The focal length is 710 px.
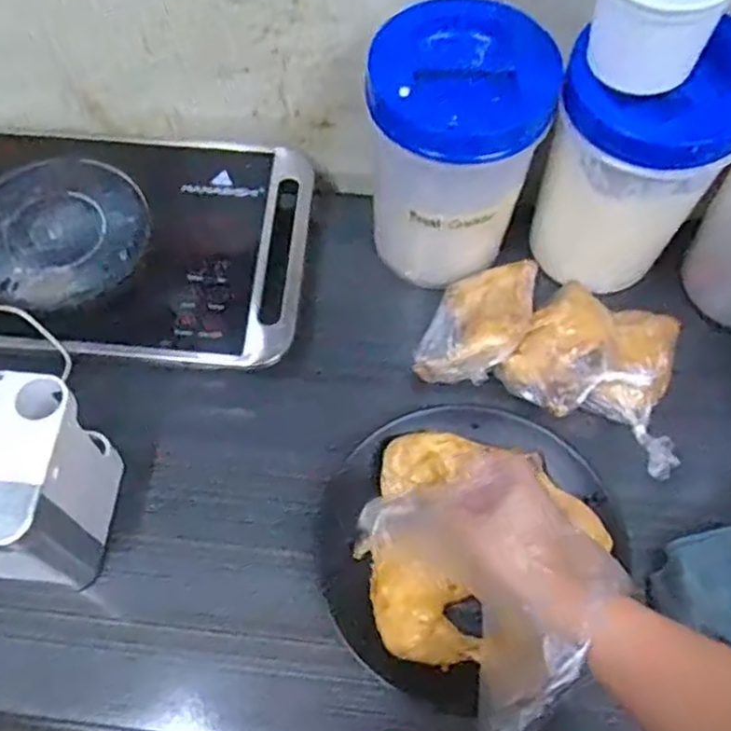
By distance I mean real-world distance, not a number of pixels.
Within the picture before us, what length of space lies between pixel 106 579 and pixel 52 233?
0.36m

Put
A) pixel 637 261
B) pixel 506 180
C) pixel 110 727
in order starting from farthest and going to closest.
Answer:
pixel 637 261 > pixel 506 180 > pixel 110 727

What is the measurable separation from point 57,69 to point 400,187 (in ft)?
1.32

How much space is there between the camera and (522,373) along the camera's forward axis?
70.8 cm

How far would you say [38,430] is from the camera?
1.764 ft

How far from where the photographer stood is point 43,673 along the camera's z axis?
23.88 inches

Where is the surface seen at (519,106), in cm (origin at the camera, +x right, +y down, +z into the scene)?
(13.0, -21.7, 62.2)

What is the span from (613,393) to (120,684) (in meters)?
0.53

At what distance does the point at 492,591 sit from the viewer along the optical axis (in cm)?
51.0

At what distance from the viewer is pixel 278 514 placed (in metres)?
0.66

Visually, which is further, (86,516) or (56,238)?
(56,238)

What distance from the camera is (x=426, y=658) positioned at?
1.863ft

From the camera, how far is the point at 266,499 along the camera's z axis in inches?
26.34

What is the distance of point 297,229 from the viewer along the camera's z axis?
77.9 centimetres

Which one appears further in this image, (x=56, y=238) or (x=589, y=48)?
(x=56, y=238)

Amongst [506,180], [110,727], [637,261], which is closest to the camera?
[110,727]

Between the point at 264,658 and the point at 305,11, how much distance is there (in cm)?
60.5

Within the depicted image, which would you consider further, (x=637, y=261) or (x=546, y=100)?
(x=637, y=261)

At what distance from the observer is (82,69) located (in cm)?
78.8

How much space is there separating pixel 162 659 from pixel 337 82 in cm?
59.1

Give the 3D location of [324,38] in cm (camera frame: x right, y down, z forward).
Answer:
(-4.0, -31.8, 72.0)

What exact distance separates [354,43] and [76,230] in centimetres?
34.4

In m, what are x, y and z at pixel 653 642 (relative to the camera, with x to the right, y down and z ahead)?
(0.171, 0.165, 0.416)
